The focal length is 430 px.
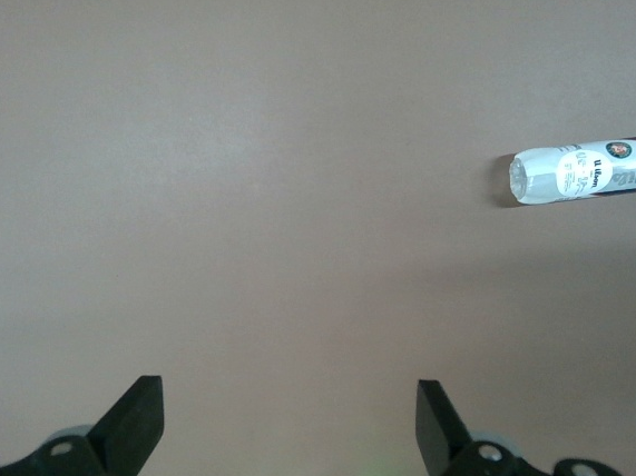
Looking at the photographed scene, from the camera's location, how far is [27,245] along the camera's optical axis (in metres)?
0.675

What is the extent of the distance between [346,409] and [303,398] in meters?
0.072

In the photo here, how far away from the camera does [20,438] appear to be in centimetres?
72.8

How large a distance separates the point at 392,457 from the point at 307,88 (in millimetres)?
596

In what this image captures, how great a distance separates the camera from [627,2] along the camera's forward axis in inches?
22.90

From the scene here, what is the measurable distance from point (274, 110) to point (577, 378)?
0.618 m

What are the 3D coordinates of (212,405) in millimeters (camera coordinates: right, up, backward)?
(-173, -275, -701)

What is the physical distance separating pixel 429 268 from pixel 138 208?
45.1 cm

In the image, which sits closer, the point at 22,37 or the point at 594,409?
the point at 22,37

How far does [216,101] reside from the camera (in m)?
0.628

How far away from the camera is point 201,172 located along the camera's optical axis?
25.37 inches

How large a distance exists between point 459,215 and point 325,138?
226mm

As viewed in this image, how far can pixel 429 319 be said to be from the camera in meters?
0.661

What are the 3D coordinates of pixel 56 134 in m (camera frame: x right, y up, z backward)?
(-0.394, 0.157, -0.645)

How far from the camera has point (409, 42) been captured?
60.3 centimetres

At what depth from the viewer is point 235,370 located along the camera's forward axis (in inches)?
27.16

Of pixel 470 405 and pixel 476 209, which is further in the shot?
pixel 470 405

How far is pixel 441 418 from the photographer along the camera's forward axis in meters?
0.118

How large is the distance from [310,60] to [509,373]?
22.04 inches

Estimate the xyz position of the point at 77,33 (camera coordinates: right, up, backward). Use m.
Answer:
(-0.348, 0.296, -0.621)

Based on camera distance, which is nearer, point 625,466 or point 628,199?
point 628,199
